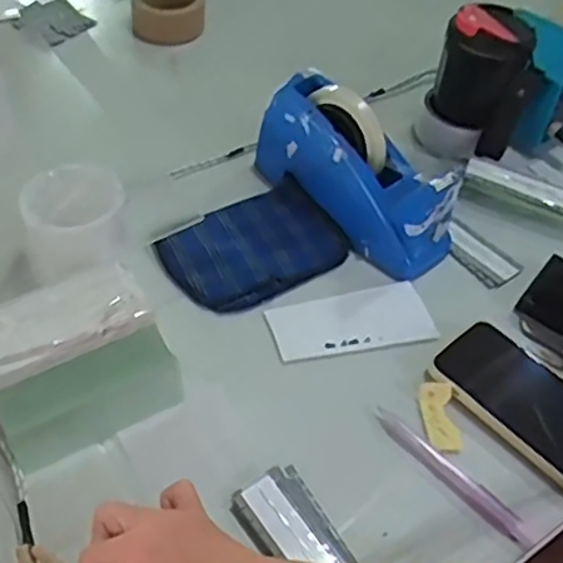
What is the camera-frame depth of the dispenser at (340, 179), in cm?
70.4
